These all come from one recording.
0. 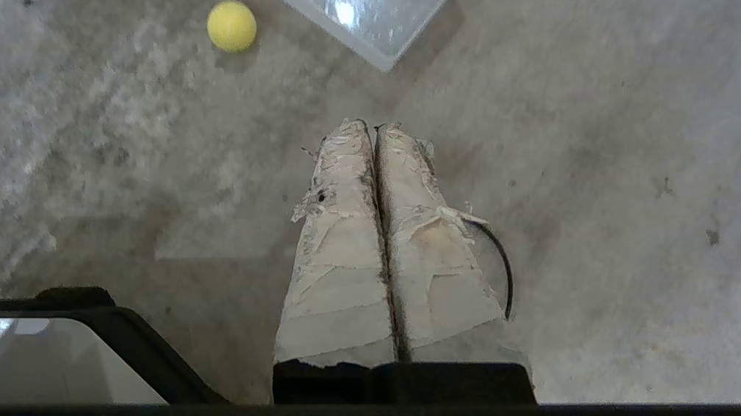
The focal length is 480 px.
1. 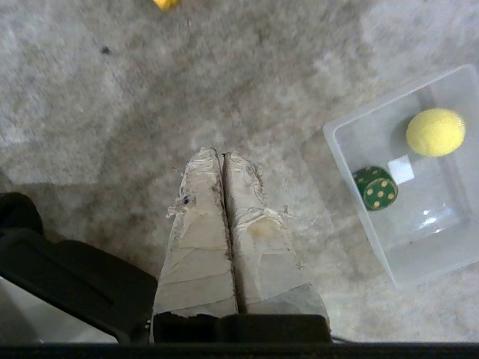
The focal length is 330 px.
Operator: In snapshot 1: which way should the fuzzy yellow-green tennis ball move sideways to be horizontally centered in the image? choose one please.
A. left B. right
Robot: A
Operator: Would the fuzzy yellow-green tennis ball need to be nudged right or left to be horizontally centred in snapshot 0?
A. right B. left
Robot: A
